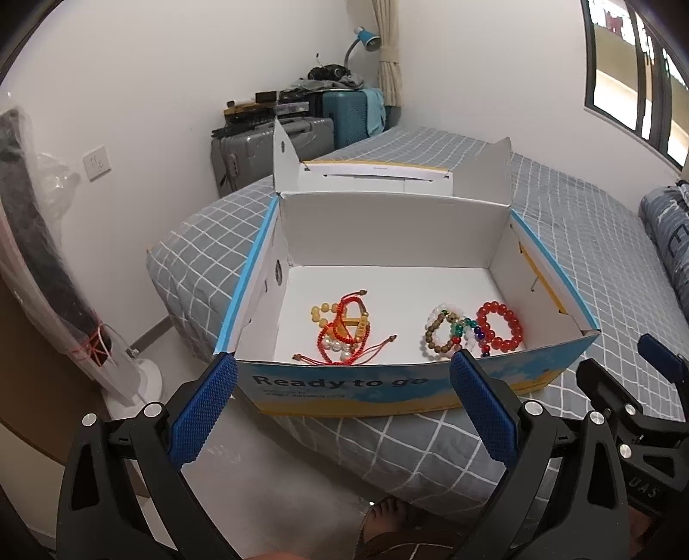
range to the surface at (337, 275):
38cm.
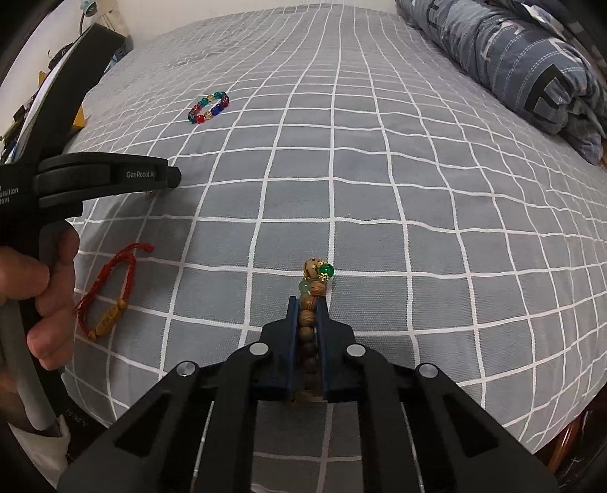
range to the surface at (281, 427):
9cm.
